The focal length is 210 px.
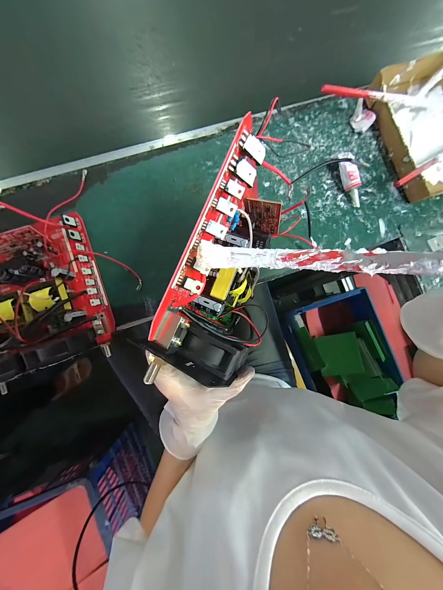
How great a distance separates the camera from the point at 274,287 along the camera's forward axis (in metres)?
1.056

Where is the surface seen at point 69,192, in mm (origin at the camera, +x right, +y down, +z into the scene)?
(-240, -163, 325)

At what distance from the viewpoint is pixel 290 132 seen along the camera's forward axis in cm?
35.3

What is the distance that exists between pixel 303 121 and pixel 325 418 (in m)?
0.457

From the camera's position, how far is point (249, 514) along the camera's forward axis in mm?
163

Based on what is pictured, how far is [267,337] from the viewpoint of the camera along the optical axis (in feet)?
1.672

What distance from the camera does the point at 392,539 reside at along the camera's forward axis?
0.436 feet

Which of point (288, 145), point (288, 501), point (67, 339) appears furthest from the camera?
point (288, 145)

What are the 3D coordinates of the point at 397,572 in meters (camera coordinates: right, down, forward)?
(0.103, 0.162, 0.120)

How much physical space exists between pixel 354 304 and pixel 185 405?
2.956ft

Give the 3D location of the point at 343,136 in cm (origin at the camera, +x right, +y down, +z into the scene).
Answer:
(21.2, -27.5, 35.7)

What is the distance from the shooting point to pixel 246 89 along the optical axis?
0.867 metres

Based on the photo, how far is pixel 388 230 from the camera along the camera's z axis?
354 millimetres

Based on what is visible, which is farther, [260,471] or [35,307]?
[35,307]

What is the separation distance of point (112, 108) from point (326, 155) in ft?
2.703

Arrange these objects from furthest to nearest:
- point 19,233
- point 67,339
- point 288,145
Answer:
point 288,145 → point 19,233 → point 67,339

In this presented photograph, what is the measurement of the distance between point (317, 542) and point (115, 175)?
47.2 centimetres

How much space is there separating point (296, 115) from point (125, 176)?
30.9cm

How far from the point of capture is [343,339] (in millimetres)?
837

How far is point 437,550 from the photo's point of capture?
0.125 m

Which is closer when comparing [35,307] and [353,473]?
[353,473]

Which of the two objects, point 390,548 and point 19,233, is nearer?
point 390,548

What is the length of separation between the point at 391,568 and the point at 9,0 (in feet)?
3.592
